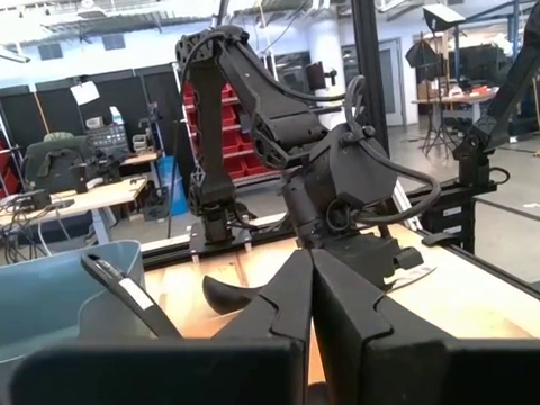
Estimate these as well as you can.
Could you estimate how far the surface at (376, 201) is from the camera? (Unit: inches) I'd estimate 12.9 in.
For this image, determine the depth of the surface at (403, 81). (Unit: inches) About 177.5 in.
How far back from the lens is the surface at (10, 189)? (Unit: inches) The depth is 147.0 in.
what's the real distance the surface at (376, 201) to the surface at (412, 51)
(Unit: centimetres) Looks like 465.5 cm.
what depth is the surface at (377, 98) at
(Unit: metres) It's roughly 0.739 m from the lens.
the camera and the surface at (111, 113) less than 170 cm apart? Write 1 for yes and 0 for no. 0
